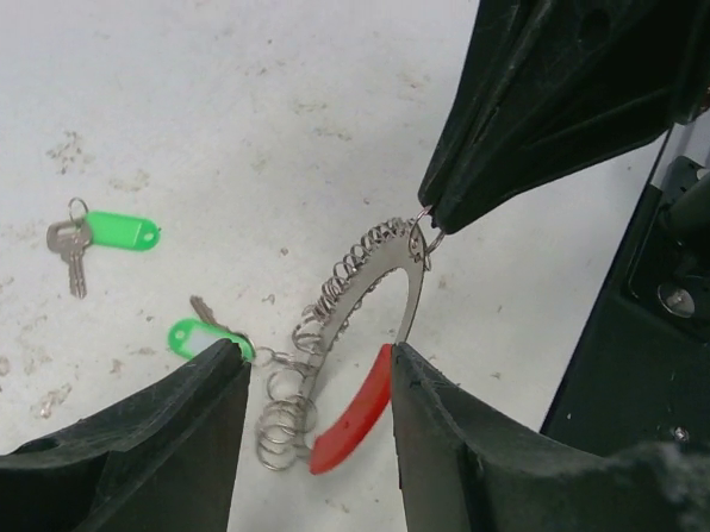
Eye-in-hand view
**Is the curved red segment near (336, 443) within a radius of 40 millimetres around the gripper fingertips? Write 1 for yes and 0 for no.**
0

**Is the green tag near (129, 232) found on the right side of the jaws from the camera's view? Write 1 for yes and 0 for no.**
0

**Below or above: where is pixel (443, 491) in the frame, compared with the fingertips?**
below

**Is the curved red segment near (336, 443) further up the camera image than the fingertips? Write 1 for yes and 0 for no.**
0

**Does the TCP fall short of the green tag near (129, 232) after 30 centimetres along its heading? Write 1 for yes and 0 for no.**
0

